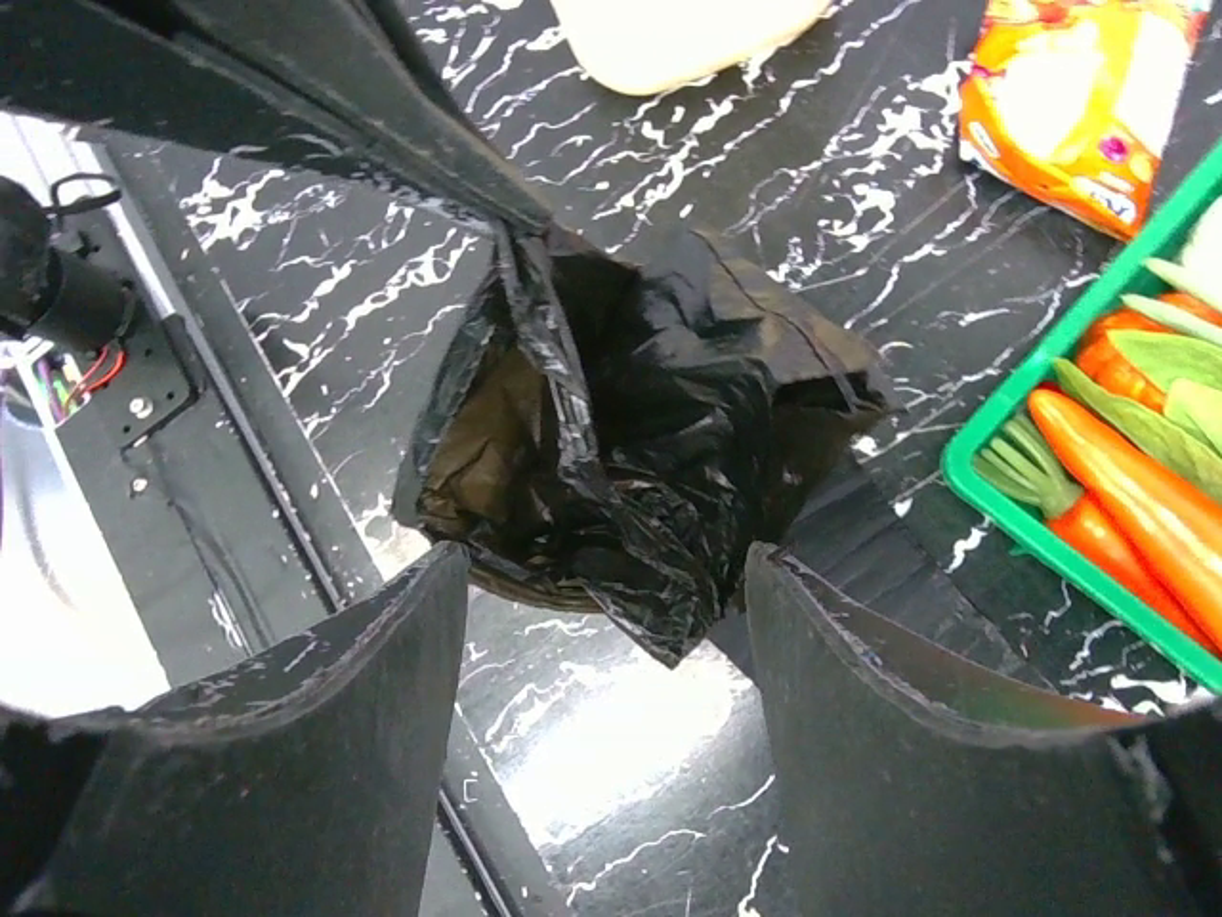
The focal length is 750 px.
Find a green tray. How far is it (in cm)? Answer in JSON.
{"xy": [1159, 239], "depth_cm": 35.9}
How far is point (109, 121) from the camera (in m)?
0.107
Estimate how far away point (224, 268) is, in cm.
53.9
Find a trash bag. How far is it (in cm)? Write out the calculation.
Position in the image: (631, 421)
Endpoints: (497, 593), (739, 256)
Span in the image = √((739 - 497)² + (593 - 256)²) = 415 px
Actual span ≈ 9.9 cm
Depth = focal length × actual span / span in the image = 750 × 9.9 / 415 = 17.9 cm
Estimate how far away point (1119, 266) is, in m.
0.362
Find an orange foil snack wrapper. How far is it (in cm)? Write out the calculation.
Position in the image: (1072, 86)
Endpoints: (972, 61), (1172, 121)
Span in the image = √((1172 - 972)² + (121 - 61)²) = 209 px
Actual span ≈ 11.2 cm
Depth = focal length × actual span / span in the image = 750 × 11.2 / 209 = 40.2 cm
